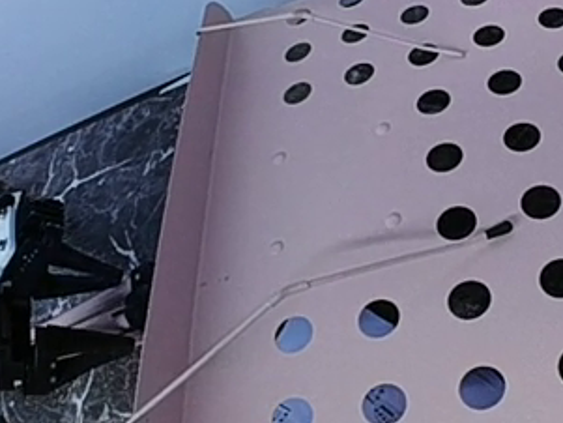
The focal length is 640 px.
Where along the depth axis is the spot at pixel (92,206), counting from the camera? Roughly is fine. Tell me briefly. Depth: 66 centimeters.
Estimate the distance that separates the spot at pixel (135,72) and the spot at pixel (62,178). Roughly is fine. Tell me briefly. About 16 centimeters apart.
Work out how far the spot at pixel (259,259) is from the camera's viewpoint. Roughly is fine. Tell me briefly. About 35 centimeters.
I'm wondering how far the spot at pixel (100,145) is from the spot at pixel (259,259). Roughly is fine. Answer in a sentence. My estimate is 43 centimeters.
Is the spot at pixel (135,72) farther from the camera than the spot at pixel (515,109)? Yes.
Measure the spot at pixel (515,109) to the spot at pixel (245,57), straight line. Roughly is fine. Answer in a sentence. It comes to 21 centimeters.
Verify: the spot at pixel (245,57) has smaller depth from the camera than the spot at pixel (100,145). Yes.
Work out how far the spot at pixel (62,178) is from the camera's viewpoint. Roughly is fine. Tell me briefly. Estimated at 74 centimeters.
